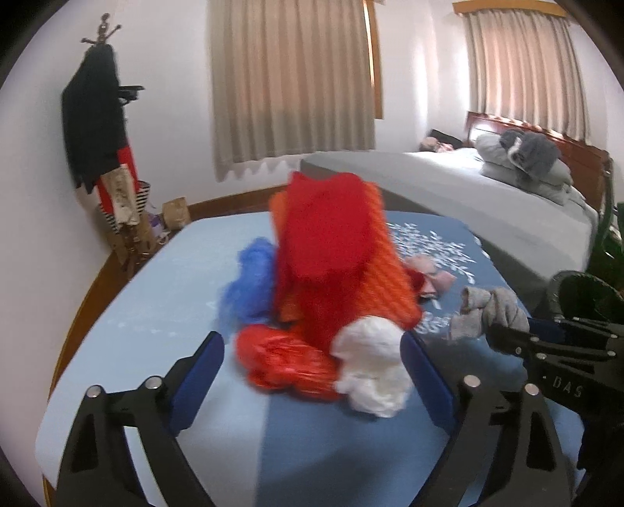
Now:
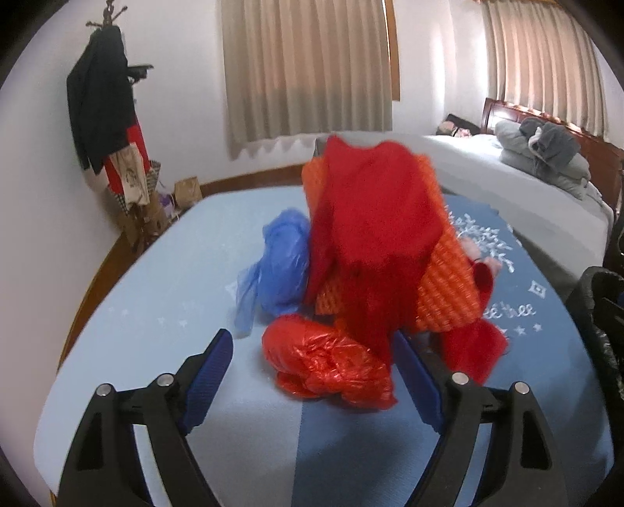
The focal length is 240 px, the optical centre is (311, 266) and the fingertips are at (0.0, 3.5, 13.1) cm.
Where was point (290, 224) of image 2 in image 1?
[258, 250]
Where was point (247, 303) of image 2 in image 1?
[226, 316]
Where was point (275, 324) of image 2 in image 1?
[245, 330]
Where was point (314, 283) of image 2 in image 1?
[277, 297]
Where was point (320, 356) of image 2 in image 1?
[277, 354]
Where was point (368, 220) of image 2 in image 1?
[317, 243]
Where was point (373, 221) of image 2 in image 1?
[320, 243]
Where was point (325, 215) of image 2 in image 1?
[285, 240]
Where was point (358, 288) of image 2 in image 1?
[309, 299]
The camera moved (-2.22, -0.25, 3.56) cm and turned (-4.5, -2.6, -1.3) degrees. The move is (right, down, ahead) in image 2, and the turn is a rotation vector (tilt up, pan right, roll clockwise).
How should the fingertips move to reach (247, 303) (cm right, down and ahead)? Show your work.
Same point in image 1: (226, 316)
Lens distortion: too large to triangulate
Estimated depth ~ 17.7 cm
Right of the camera ~ -4.9 cm
Down from the camera ~ 2.9 cm
From the fingertips = (right, down, depth) - fingertips = (-4.9, 2.9, 17.7) - (0.0, 3.5, 13.1) = (-4.9, -0.6, 4.6) cm
Between the fingers? no
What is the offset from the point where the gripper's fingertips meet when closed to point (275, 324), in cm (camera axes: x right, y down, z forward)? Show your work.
Same point in image 1: (245, 330)
Lens distortion: too large to triangulate
Estimated depth ~ 14.0 cm
Right of the camera ~ -2.2 cm
Down from the camera ~ 3.5 cm
From the fingertips = (right, down, depth) - fingertips = (-2.2, 3.5, 14.0) - (0.0, 3.5, 13.1) = (-2.2, 0.0, 0.9) cm
Between the fingers? maybe
